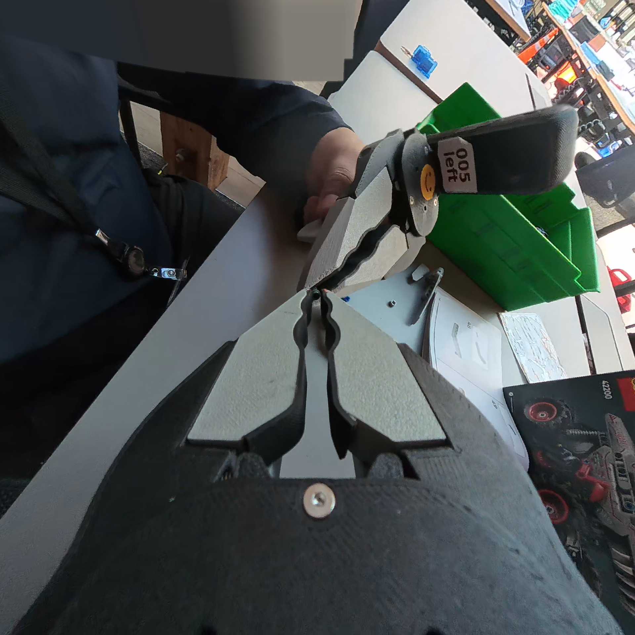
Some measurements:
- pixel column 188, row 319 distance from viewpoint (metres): 0.207
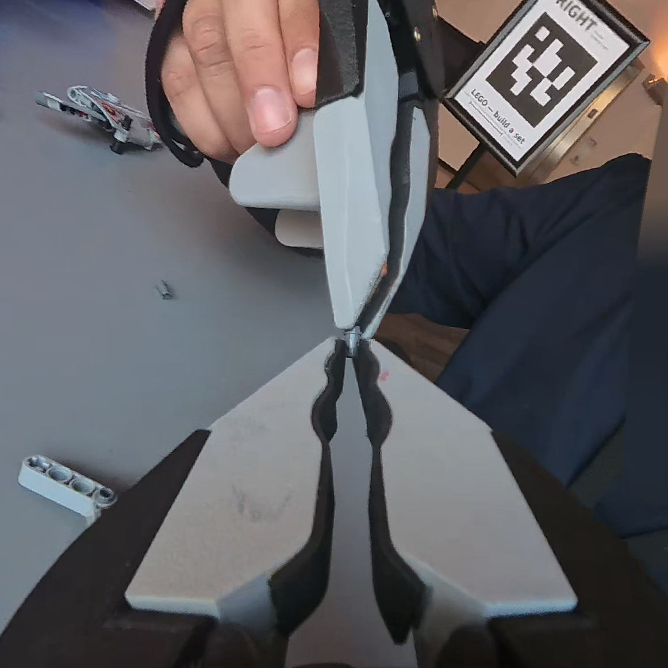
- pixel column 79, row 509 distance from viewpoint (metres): 0.148
